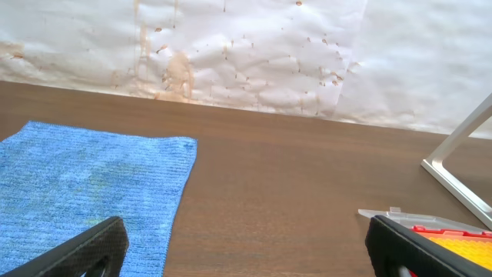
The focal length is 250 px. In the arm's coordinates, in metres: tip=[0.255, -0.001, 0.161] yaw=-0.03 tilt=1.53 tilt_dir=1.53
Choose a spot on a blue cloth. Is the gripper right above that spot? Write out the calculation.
Blue cloth: at (82, 175)
Spot straight below the gripper: below the picture
Offset right in the picture ~ -0.207 m
Offset up in the picture ~ 0.193 m
Picture right, in the arm's axes = (cos(yaw), sin(yaw)) = (cos(-0.03), sin(-0.03)) = (1.000, -0.030)
Picture up, in the arm's axes = (-sin(yaw), cos(yaw)) = (0.030, 1.000)
Move = offset right * picture right + offset up * picture up = -0.207 * (1.000, -0.030) + 0.193 * (0.030, 1.000) = (-0.201, 0.199) m
New position = tip + move = (0.255, -0.001) + (-0.201, 0.199) = (0.054, 0.198) m
Length of the move = sqrt((-0.201)**2 + 0.199**2) = 0.283 m
Lined up (within 0.02 m)? 0.283 >= 0.02, so no
